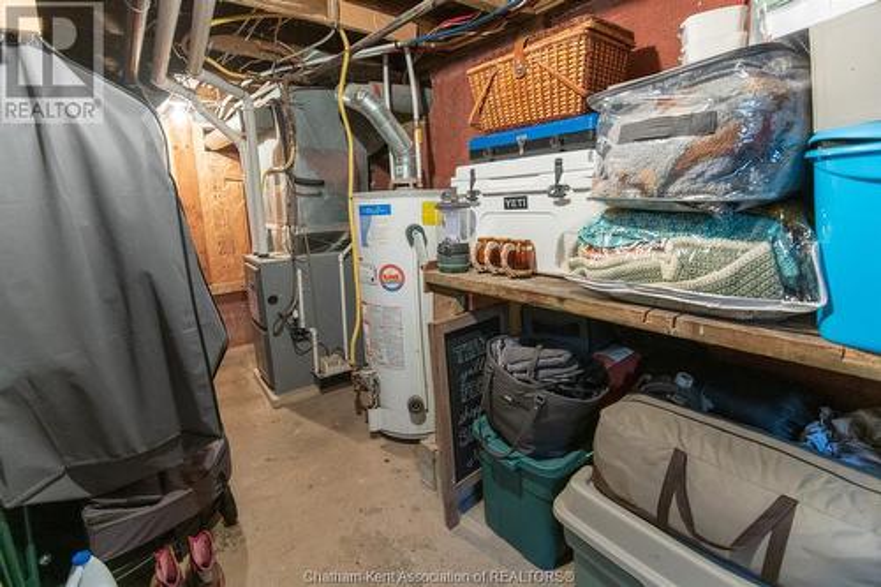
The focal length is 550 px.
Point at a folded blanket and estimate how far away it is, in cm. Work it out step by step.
Location: (702, 252)
Opposite edges: (578, 244), (813, 261)
Size in pixels = √((813 − 578)² + (261 − 244)²) = 236 px
Real size ≈ 49.4 cm
Depth = focal length × real size / size in pixels = 550 × 49.4 / 236 = 115.1 cm
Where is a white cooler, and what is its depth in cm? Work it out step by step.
Location: (533, 201)
Opposite edges: (451, 185), (599, 212)
Size in pixels = √((599 − 451)² + (212 − 185)²) = 150 px
Real size ≈ 45.1 cm
Depth = focal length × real size / size in pixels = 550 × 45.1 / 150 = 165.4 cm
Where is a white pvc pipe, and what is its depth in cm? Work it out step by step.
Location: (247, 161)
Opposite edges: (222, 78), (266, 252)
Size in pixels = √((266 − 222)² + (252 − 78)²) = 179 px
Real size ≈ 95.5 cm
Depth = focal length × real size / size in pixels = 550 × 95.5 / 179 = 293.4 cm
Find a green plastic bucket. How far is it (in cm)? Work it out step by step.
Location: (525, 496)
Opposite edges: (485, 416), (555, 566)
Size in pixels = √((555 − 485)² + (566 − 416)²) = 166 px
Real size ≈ 51.8 cm
Depth = focal length × real size / size in pixels = 550 × 51.8 / 166 = 171.6 cm
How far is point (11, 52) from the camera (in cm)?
125.5
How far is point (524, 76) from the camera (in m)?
1.62
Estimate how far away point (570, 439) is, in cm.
161.5
